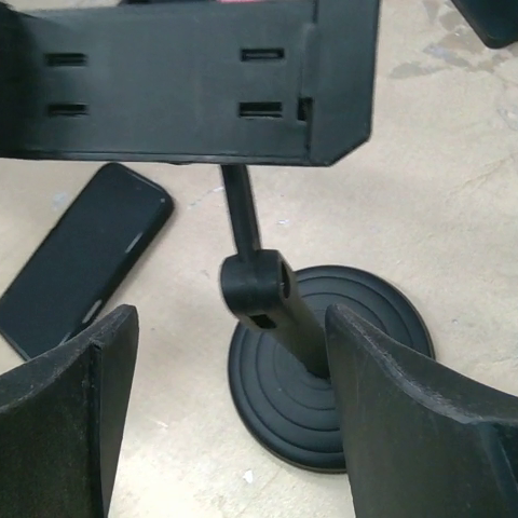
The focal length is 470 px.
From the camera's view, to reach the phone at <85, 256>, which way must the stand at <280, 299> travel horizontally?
left
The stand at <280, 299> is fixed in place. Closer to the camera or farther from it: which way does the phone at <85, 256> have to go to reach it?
closer
